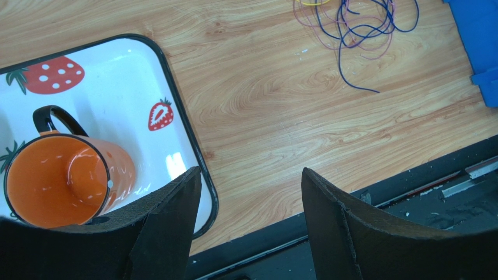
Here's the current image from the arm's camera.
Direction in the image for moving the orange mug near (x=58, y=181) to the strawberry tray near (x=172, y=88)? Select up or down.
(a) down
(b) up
(b) up
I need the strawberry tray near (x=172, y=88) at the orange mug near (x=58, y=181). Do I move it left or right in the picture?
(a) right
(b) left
(b) left
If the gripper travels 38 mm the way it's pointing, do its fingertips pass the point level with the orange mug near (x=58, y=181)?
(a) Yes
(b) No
(b) No
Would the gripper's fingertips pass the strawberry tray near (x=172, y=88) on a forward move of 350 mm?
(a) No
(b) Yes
(b) Yes
